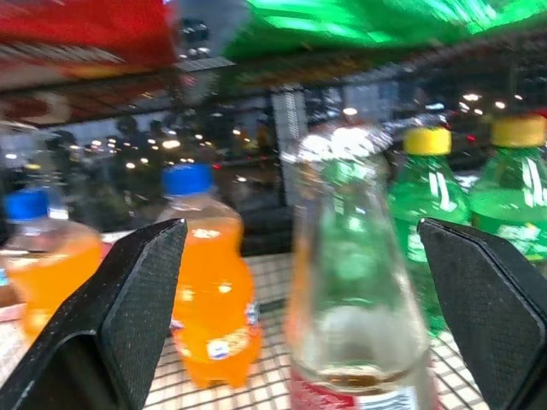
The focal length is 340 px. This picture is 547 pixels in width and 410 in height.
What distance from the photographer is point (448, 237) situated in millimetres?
88

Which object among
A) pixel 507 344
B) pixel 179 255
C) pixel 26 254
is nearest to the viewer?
pixel 507 344

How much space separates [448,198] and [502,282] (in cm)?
18.8

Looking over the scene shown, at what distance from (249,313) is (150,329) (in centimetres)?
17.4

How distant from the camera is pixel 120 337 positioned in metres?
0.062

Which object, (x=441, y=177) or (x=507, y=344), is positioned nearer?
(x=507, y=344)

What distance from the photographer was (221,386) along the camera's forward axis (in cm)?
25.3

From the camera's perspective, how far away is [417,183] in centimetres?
24.5

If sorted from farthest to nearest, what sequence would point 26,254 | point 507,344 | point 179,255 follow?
point 26,254 > point 179,255 > point 507,344

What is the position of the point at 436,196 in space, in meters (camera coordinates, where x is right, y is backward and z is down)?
(0.114, -0.239, -0.006)

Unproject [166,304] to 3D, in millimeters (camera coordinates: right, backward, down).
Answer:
(-27, -85, 25)

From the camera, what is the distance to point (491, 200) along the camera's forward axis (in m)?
0.244

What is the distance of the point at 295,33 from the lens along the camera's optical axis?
10.5 centimetres

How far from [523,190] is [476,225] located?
1.52 inches

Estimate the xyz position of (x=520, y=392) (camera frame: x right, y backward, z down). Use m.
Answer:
(0.045, -0.062, 0.035)

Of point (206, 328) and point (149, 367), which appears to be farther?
point (206, 328)

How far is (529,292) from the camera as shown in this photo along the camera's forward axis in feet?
0.206

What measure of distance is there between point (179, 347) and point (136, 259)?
19.9cm

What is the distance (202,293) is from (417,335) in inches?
5.56

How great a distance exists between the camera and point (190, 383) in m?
0.260

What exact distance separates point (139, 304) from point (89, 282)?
0.43 inches

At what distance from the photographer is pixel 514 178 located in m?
0.235

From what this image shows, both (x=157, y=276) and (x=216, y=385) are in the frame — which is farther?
(x=216, y=385)
